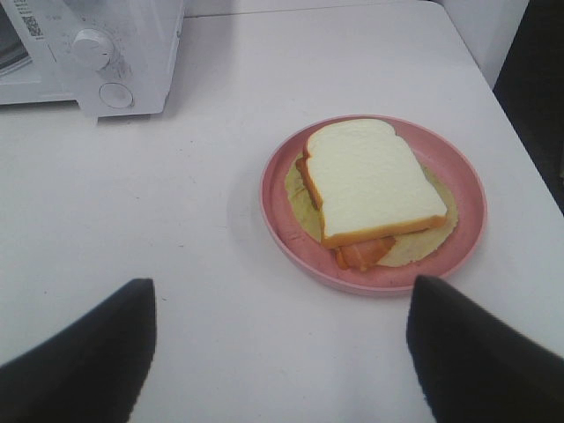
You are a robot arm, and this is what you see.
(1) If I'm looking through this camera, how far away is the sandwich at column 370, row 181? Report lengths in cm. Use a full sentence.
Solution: In camera coordinates, the sandwich at column 370, row 181 has a depth of 39.2 centimeters.
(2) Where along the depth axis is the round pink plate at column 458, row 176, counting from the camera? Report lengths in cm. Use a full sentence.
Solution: The range from the camera to the round pink plate at column 458, row 176 is 43.3 centimeters.
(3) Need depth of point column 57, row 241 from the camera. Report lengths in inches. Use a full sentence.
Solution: Along the camera's viewing axis, point column 57, row 241 is 16.9 inches out.
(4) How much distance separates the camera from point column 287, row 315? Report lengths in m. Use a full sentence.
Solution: In camera coordinates, point column 287, row 315 has a depth of 0.370 meters.
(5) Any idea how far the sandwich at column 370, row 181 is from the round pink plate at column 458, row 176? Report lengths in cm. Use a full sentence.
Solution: The 3D distance between the sandwich at column 370, row 181 and the round pink plate at column 458, row 176 comes to 10.3 centimeters.
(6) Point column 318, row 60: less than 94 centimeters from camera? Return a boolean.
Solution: true
